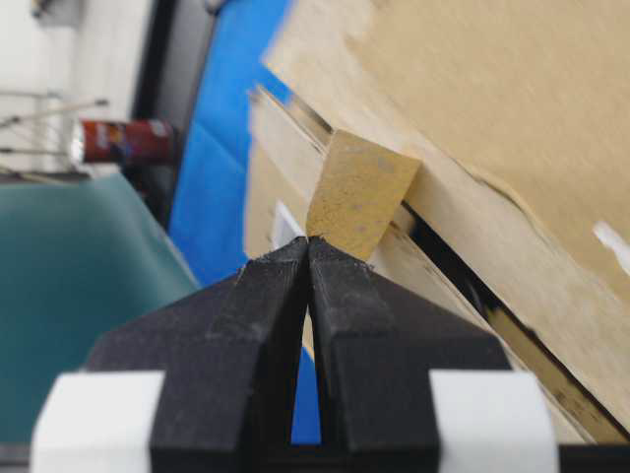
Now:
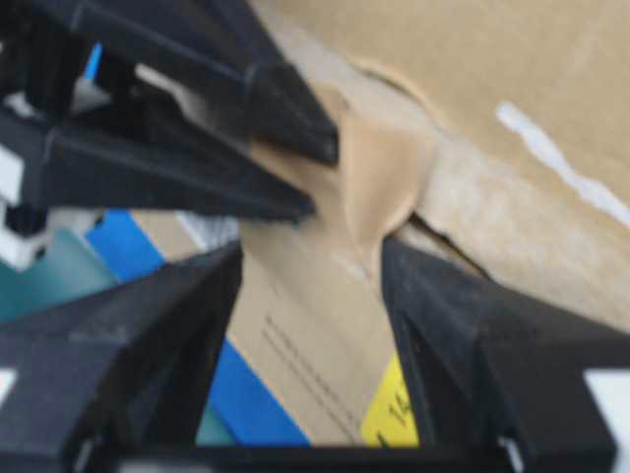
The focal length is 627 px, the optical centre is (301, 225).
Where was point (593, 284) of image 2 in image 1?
out of view
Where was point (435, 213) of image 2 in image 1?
[527, 310]
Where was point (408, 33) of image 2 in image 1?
[517, 148]
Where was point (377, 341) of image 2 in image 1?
hidden
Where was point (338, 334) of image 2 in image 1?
hidden
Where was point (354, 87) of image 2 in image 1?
[463, 187]
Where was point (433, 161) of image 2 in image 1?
[530, 263]
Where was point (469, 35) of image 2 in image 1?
[573, 159]
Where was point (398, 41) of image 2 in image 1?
[508, 154]
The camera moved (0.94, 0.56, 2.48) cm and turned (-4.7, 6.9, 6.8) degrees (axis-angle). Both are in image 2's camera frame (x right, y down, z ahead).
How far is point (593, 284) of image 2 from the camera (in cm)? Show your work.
Same point in image 1: out of view, so can't triangulate
Depth by eye ≈ 12.9 cm
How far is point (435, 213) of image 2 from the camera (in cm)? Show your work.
Same point in image 1: (527, 310)
Lens distortion: small
With the camera's turn undone = (527, 310) rotated by (4.7, -6.9, -6.8) degrees = (449, 234)
Shift in y = 234 - 213 = 21 px
Pixels from centre = 234 - 225 = 9 px
Depth = (focal length × move down - pixels from centre × move ahead) / shift = (627 × 0.56 - 9 × 2.48) / 21 = (351.12 - 22.32) / 21 = 328.8 / 21 = 15.7 cm
